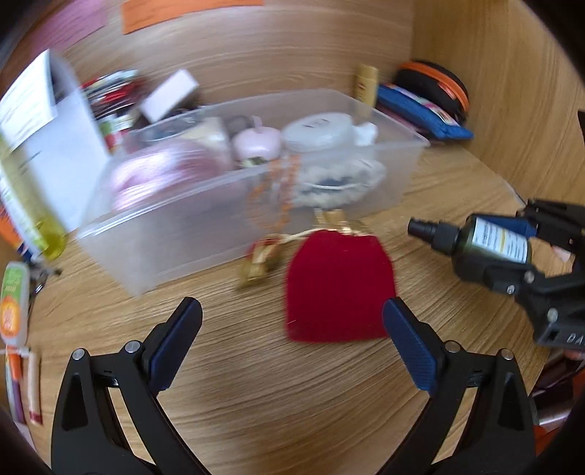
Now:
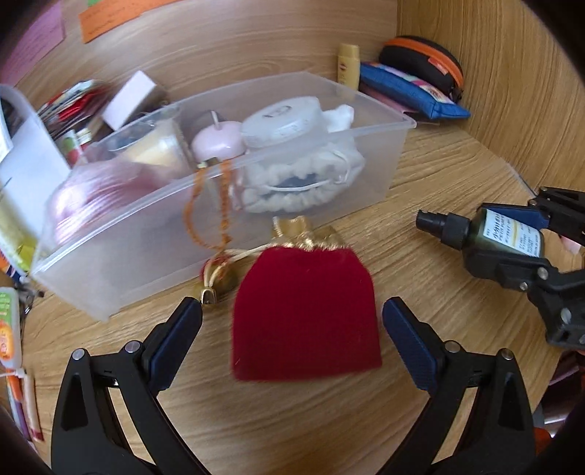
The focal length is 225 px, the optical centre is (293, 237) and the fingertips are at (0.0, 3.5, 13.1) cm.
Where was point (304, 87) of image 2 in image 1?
[330, 103]
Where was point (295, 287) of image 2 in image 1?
[338, 262]
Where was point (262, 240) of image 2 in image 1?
[305, 227]
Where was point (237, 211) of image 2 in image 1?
[279, 204]
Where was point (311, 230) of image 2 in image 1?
[347, 221]
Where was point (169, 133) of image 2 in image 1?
[217, 130]
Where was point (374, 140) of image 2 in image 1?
[393, 154]
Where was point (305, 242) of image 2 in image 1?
[343, 229]
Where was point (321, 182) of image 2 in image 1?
[354, 184]
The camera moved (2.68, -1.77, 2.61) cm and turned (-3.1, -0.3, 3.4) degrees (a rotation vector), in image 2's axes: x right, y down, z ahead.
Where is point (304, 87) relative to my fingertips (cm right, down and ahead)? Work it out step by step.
Match in image 1: (330, 103)
Lens distortion: too large to triangulate
Depth by eye: about 20.9 cm
Right of the camera: about 1.2 cm
Down from the camera: about -16.5 cm
Offset = (right, down, depth) - fingertips = (1.2, -16.5, 20.9) - (0.0, 3.5, 13.1) = (1.2, -20.0, 7.8) cm
Between the fingers? no
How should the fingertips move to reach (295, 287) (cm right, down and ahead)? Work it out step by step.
Match in image 1: (338, 262)
Lens distortion: small
With the camera's turn undone = (338, 262) rotated by (3.1, 0.3, -3.4) degrees = (340, 247)
Disparity in x = 340 - 295 = 45 px
Pixels from centre = 340 - 293 = 47 px
Depth = (focal length * move right - pixels from centre * move ahead) / disparity = (225 * 2.68 - 47 * 2.61) / 45 = (603 - 122.67) / 45 = 480.33 / 45 = 10.7 cm
Right of the camera = (x - centre x) * depth / focal length = (295 - 293) * 10.7 / 225 = 0.1 cm
Down from the camera = (y - centre y) * depth / focal length = (287 - 237) * 10.7 / 225 = 2.4 cm
Offset = (right, down, depth) - fingertips = (0.1, 2.4, 10.7) - (0.0, 3.5, 13.1) = (0.1, -1.1, -2.4) cm
Between the fingers? maybe
